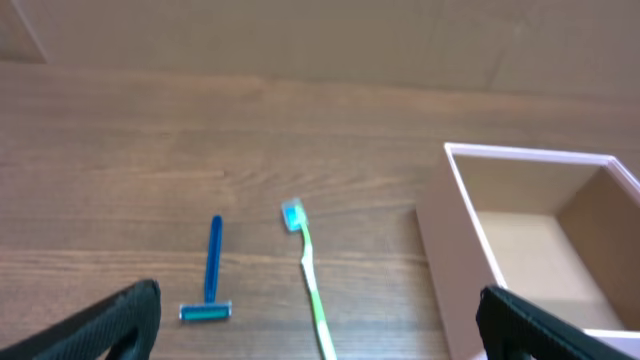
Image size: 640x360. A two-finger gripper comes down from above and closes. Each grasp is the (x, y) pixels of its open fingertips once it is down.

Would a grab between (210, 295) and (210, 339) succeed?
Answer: Yes

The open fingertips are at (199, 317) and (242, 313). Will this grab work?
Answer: No

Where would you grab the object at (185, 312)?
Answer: [[205, 335], [210, 299]]

